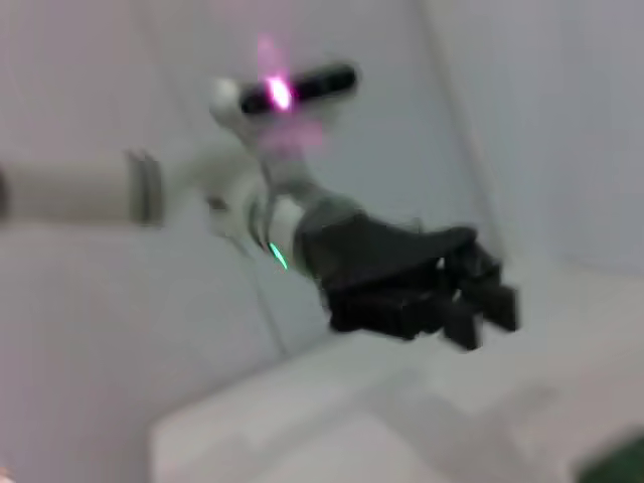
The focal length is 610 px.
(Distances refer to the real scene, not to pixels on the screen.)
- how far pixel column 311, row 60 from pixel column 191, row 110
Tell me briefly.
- Best guess: 17.0 cm.
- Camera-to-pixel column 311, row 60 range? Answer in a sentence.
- The camera is 80.6 cm from pixel column 311, row 60.
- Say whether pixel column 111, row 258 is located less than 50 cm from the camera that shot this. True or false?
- false
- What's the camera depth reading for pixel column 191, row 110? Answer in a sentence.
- I'd say 76.7 cm.
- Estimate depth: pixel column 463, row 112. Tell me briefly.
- Somewhere near 88.0 cm.
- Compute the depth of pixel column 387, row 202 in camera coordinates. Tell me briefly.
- Maybe 87.7 cm.
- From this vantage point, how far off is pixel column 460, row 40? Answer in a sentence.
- I'd say 82.0 cm.
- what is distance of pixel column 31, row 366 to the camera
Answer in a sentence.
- The camera is 74.0 cm from pixel column 31, row 366.
